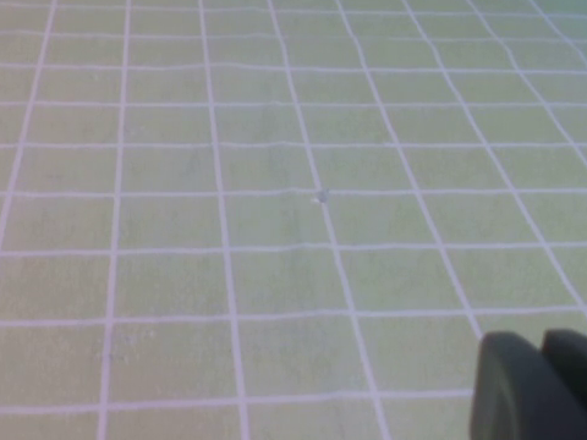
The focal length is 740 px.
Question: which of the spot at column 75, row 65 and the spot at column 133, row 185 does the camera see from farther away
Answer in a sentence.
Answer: From the camera's viewpoint, the farther of the spot at column 75, row 65 and the spot at column 133, row 185 is the spot at column 75, row 65.

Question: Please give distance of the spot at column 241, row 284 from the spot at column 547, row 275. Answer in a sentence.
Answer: From the spot at column 241, row 284 to the spot at column 547, row 275 it is 5.8 inches.

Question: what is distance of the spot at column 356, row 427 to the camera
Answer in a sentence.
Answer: The spot at column 356, row 427 sits 10.9 inches from the camera.

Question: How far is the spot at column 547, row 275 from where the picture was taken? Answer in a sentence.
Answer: Relative to the camera, the spot at column 547, row 275 sits at a depth of 14.1 inches.

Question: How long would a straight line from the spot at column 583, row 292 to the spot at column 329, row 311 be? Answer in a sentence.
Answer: The straight-line distance between the spot at column 583, row 292 and the spot at column 329, row 311 is 4.9 inches.

